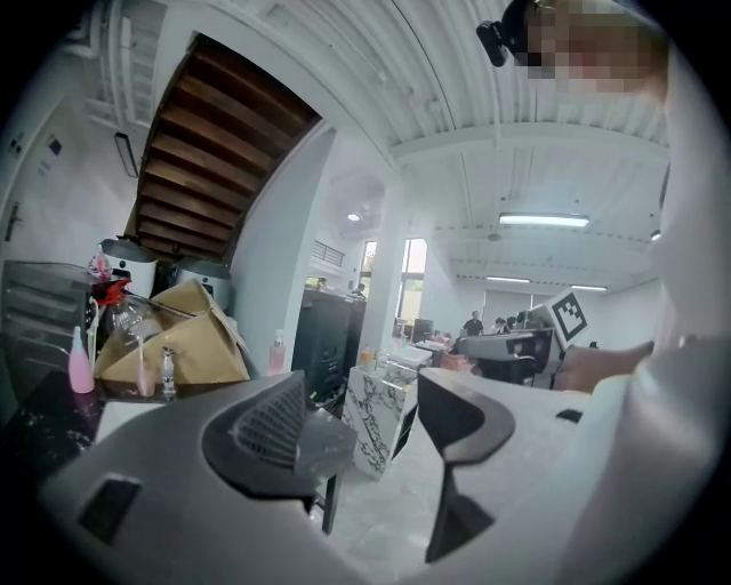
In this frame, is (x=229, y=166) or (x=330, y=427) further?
(x=229, y=166)

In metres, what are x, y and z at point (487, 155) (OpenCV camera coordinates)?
(1.312, -1.413, 1.309)

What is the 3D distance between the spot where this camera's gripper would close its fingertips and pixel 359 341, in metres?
1.76

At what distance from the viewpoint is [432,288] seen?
5575 mm

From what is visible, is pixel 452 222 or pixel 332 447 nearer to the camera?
pixel 332 447

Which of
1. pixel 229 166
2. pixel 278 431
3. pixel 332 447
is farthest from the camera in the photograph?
pixel 229 166

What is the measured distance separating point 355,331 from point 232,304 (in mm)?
1564

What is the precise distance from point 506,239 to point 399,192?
225.7cm

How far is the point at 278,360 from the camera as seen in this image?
677 millimetres

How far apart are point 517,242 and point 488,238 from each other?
1.44 meters

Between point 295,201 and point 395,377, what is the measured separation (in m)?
1.75

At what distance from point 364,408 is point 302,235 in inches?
50.58

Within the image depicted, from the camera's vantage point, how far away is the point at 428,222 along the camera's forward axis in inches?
120.57

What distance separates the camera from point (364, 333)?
1.71 metres

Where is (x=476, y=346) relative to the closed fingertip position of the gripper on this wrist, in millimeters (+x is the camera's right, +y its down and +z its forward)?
(150, 27, 97)

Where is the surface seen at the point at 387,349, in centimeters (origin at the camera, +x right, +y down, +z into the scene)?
(25.2, 61.5, 169.5)

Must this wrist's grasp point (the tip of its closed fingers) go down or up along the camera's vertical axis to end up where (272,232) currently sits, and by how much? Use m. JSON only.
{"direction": "up", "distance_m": 0.568}

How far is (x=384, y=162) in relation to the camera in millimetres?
1496

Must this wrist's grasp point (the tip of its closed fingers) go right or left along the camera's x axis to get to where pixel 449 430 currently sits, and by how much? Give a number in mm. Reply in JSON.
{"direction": "right", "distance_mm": 30}

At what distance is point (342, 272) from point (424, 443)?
13.302 ft

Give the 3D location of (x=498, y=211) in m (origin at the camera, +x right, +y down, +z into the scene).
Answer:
(1.854, -1.059, 1.881)

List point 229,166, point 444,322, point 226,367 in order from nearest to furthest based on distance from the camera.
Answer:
point 226,367 → point 229,166 → point 444,322

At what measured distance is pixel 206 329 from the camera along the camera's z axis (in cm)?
49.1

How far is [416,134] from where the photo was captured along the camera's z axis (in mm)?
1348

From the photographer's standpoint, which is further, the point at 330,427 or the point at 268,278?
the point at 268,278

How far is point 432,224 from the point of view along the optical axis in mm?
3108

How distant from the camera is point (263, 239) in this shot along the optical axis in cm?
152.7
